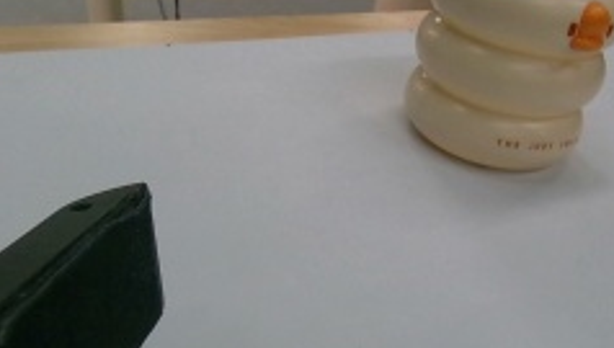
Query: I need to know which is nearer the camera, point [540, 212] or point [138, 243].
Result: point [138, 243]
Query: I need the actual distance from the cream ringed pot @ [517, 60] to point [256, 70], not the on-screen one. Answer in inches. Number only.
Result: 6.7
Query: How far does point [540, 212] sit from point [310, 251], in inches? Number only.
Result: 4.7
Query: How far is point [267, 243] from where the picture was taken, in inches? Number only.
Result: 8.8
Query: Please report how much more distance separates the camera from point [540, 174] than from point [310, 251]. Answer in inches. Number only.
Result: 2.8
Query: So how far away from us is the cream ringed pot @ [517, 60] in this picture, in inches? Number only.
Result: 10.1
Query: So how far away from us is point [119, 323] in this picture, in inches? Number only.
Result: 3.3
